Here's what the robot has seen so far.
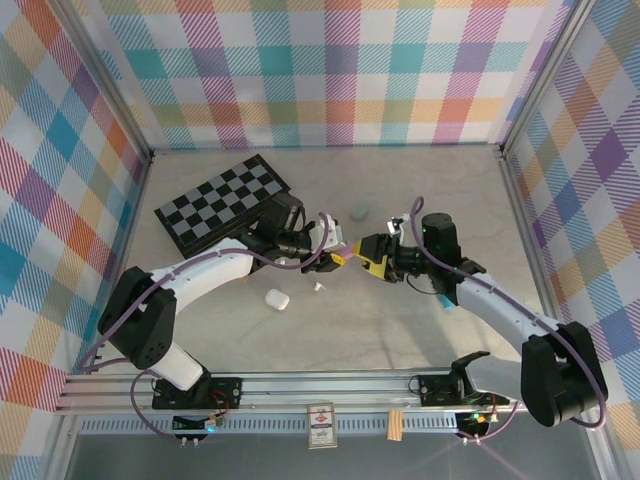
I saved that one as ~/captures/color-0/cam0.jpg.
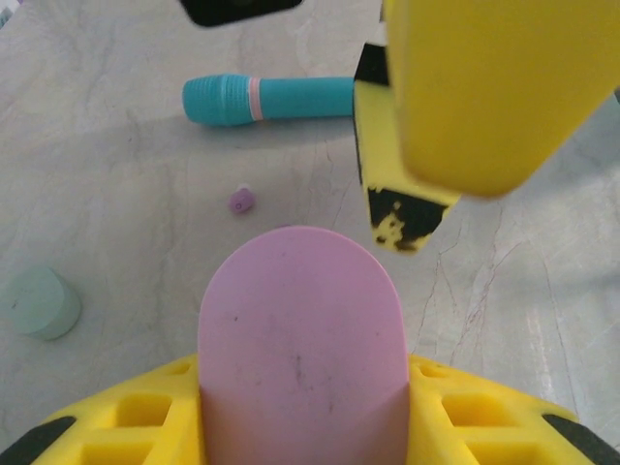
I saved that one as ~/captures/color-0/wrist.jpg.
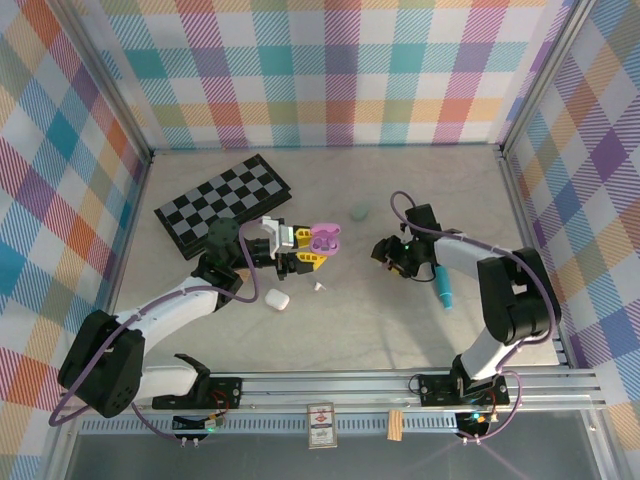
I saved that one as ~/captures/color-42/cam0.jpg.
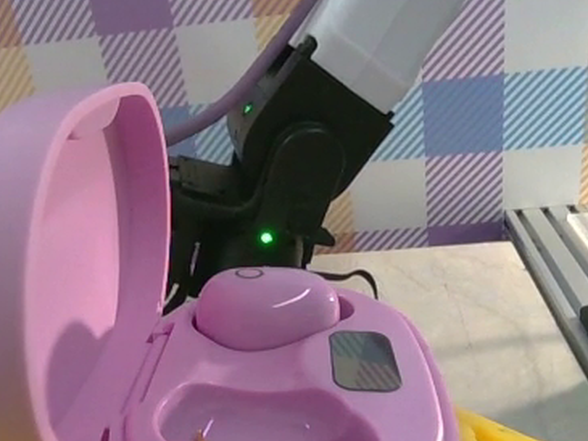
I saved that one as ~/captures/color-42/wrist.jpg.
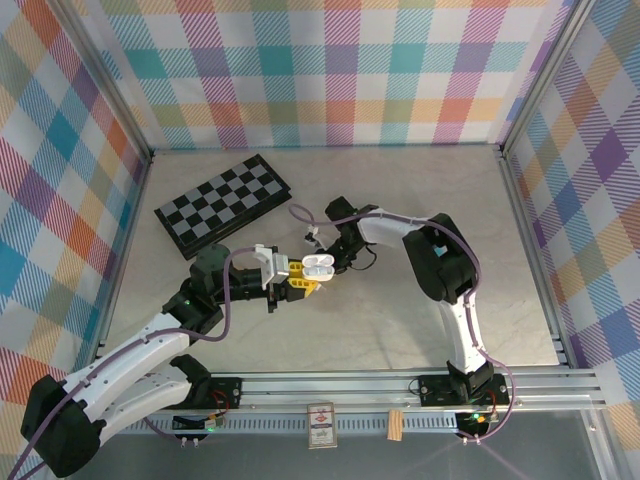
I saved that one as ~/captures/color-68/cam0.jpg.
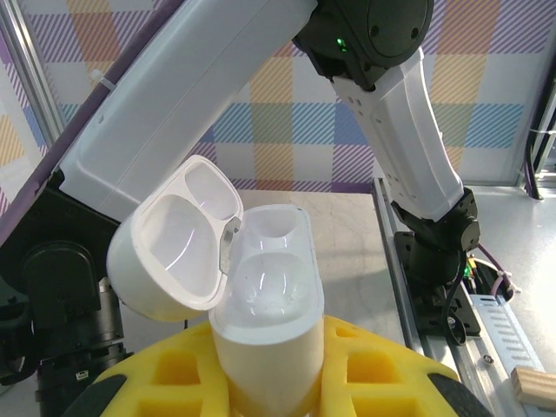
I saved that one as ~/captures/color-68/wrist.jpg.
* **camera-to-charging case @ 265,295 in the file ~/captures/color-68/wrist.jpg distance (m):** 0.062
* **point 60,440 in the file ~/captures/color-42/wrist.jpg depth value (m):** 0.065
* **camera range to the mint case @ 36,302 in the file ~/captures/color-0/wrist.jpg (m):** 0.259
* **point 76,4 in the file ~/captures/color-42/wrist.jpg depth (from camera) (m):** 0.681
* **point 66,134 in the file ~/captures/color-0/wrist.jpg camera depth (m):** 0.386
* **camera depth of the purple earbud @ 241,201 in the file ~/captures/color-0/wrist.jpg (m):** 0.302
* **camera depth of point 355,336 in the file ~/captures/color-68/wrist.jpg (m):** 0.075
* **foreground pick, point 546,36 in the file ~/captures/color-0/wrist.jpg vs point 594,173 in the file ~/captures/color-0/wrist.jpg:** point 546,36 in the file ~/captures/color-0/wrist.jpg
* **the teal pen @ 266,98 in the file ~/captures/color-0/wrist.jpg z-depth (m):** 0.330
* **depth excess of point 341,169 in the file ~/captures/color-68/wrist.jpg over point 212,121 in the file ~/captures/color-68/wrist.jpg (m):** 0.548
